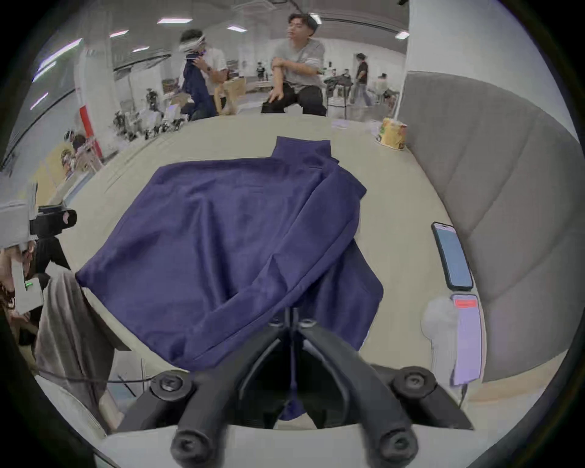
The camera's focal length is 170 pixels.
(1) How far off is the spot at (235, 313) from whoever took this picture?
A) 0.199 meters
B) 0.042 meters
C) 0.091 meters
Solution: A
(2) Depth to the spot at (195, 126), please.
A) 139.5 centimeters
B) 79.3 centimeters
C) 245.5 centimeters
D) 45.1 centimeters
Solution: B
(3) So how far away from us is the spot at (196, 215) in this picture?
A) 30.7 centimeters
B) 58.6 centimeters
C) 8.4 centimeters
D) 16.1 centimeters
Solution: A
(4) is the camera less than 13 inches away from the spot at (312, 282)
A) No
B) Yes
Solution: B
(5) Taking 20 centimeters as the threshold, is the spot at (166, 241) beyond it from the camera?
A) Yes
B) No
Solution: A
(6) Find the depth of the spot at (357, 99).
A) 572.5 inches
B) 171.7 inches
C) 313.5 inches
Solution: B
